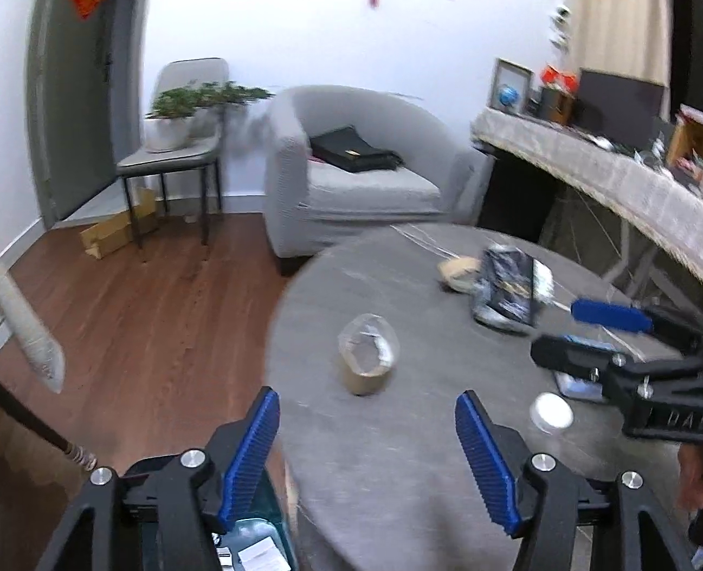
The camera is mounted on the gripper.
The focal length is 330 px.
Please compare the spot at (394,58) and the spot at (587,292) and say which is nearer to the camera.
the spot at (587,292)

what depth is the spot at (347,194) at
It's about 1.039 meters away.

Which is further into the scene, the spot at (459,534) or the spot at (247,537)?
It's the spot at (247,537).

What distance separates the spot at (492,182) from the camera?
About 1.467 meters.

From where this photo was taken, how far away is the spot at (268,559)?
Looks like 0.419 meters.

